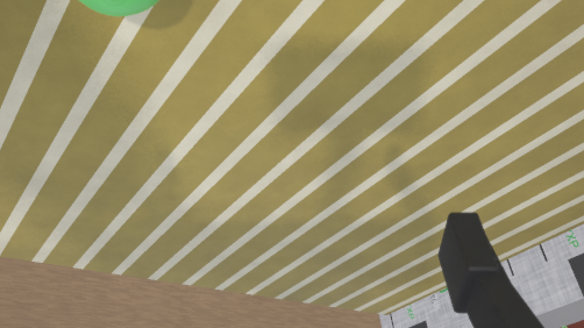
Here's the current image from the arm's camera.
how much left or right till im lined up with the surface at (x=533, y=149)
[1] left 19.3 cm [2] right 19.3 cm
2
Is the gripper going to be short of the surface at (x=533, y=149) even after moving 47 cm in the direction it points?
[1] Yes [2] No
2
